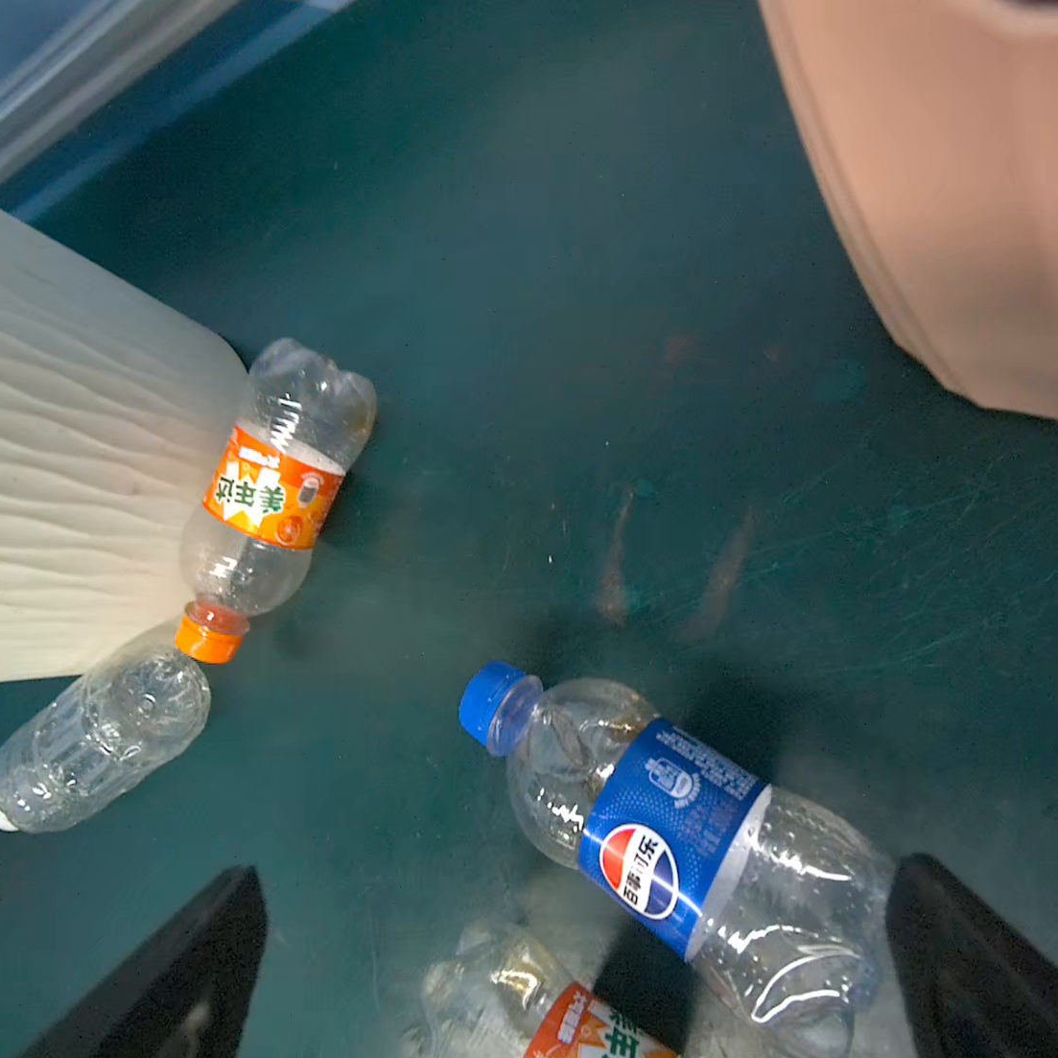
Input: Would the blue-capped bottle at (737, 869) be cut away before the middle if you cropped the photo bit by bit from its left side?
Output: no
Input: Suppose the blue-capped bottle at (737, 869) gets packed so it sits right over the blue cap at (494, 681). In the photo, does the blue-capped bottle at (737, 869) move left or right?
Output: left
